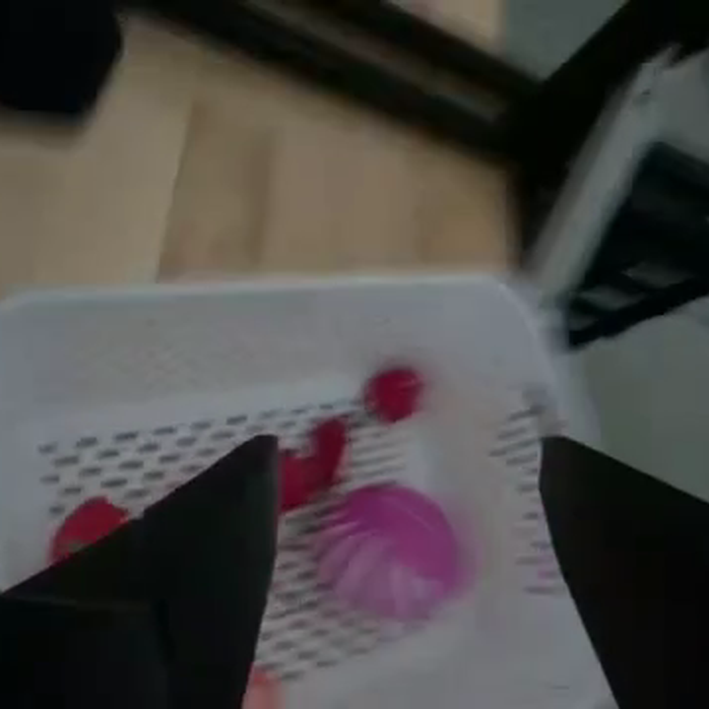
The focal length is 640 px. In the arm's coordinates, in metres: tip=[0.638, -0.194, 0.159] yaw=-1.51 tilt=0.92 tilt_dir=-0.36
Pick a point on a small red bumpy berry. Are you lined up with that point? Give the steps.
Small red bumpy berry: pixel (394, 386)
Going straight down, the gripper lands at: (185, 578)
Error right in the image ≈ 0.072 m
Error up in the image ≈ 0.078 m
Image right, in the arm's axes = (cos(yaw), sin(yaw)) = (cos(-1.51), sin(-1.51)) = (0.061, -0.998)
Image up, in the arm's axes = (-sin(yaw), cos(yaw)) = (0.998, 0.061)
Move = error right × image right + error up × image up = 0.072 × (0.061, -0.998) + 0.078 × (0.998, 0.061) = (0.082, -0.067) m
Target = tip + move = (0.638, -0.194) + (0.082, -0.067) = (0.720, -0.261) m
Distance to move = √(0.082² + (-0.067)²) = 0.106 m
Lined up (within 0.02 m)? 0.106 ≥ 0.02, so no
